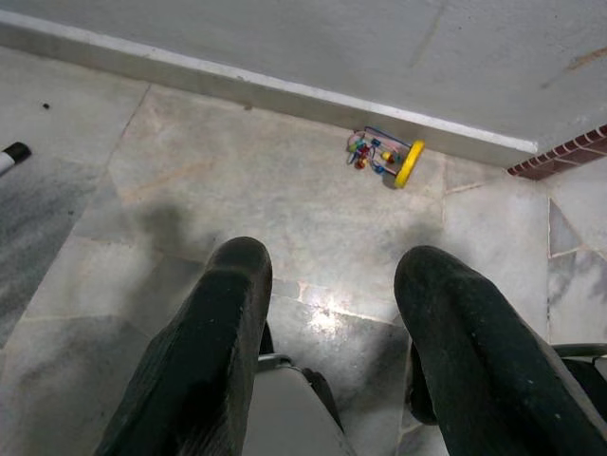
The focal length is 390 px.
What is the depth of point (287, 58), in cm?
55.3
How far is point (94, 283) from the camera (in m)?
0.625
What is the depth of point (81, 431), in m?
0.585
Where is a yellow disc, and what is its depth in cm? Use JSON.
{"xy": [418, 146], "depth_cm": 62.0}
